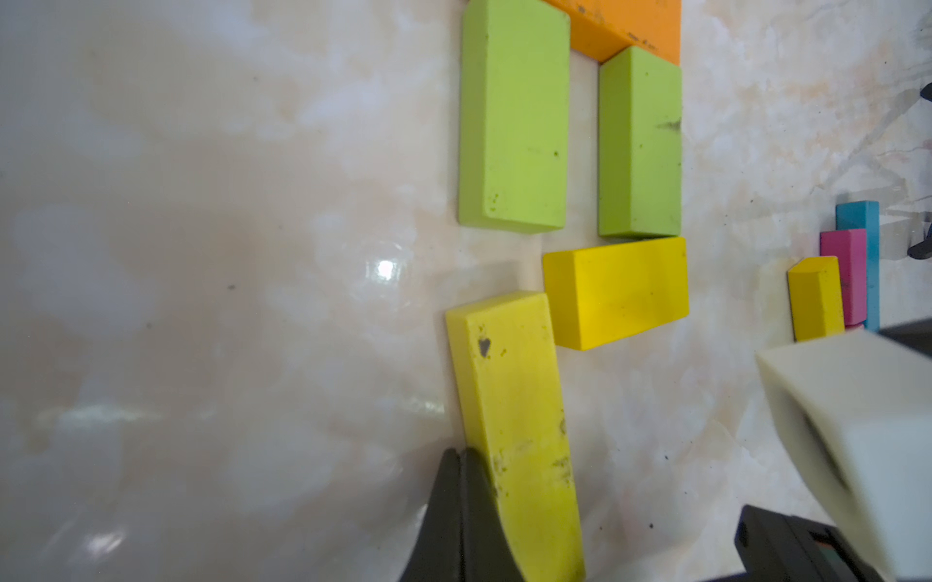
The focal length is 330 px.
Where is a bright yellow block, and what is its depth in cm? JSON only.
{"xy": [617, 293], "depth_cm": 10.9}
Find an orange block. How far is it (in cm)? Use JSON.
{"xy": [630, 25], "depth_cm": 11.1}
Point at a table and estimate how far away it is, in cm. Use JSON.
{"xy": [202, 251], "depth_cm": 7.0}
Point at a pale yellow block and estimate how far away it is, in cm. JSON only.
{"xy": [510, 403], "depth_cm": 8.8}
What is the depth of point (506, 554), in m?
0.06
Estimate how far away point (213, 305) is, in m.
0.07
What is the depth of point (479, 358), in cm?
8.4
